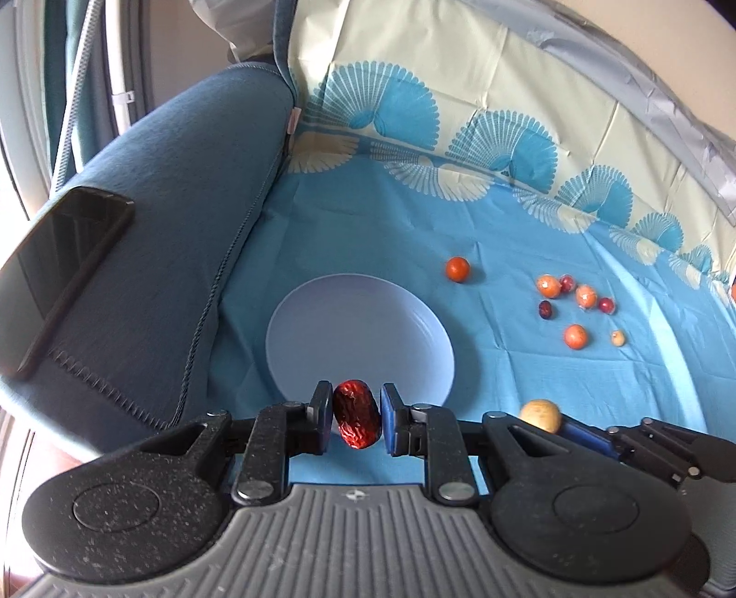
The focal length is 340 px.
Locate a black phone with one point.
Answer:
(60,276)

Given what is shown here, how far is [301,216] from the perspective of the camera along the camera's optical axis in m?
0.499

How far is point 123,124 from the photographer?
542mm

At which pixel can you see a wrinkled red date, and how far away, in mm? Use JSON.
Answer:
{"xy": [357, 420], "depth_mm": 129}

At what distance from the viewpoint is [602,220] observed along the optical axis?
69.9 cm

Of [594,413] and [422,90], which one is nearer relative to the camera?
[594,413]

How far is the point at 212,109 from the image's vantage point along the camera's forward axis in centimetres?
36.7

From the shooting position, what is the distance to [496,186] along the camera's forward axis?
2.167 feet

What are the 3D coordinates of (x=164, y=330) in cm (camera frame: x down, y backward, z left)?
(1.8, -23.7, 15.2)

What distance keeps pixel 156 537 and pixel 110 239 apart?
22.7cm

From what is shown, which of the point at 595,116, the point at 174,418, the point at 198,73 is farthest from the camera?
the point at 198,73

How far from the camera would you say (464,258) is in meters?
0.480

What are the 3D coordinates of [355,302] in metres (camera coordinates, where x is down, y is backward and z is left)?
(-0.005, -0.399, 0.004)

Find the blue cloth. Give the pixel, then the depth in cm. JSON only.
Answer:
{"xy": [506, 230], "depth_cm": 58.8}

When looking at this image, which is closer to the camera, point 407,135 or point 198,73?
point 407,135

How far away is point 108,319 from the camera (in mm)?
184

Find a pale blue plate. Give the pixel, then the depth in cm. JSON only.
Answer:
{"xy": [359, 331], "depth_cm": 38.3}

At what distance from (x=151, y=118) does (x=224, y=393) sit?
34.1 cm

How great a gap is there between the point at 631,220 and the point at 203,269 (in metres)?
1.002

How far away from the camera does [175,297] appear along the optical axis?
0.255 meters

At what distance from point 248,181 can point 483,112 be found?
1.599 ft
